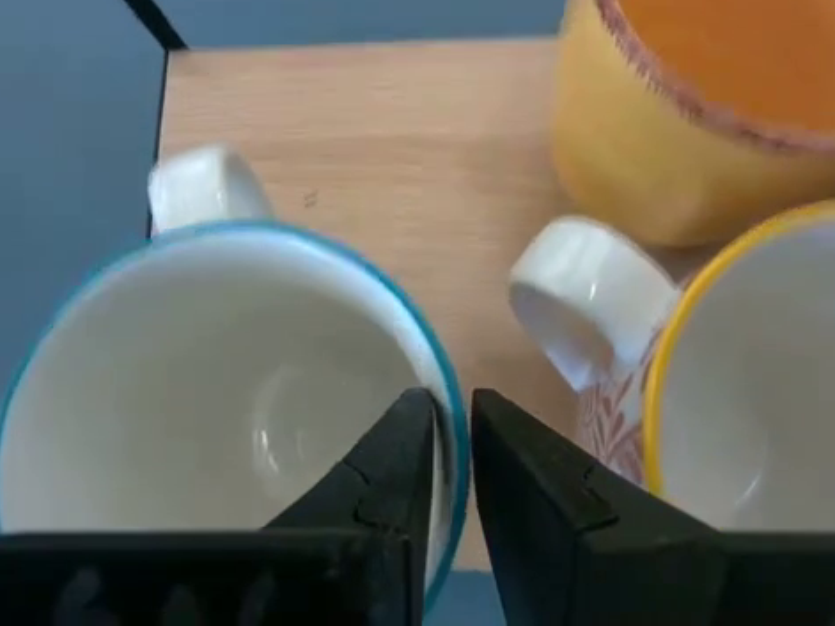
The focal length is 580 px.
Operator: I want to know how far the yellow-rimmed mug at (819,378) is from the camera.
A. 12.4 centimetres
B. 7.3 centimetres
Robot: A
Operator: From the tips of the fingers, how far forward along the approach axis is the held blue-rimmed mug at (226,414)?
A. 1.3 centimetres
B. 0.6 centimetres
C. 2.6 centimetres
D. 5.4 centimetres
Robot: C
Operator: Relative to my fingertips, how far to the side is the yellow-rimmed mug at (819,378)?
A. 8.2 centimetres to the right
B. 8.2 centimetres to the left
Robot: A
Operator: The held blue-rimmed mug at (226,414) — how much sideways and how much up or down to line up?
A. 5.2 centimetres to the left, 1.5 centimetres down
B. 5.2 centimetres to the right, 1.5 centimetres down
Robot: A
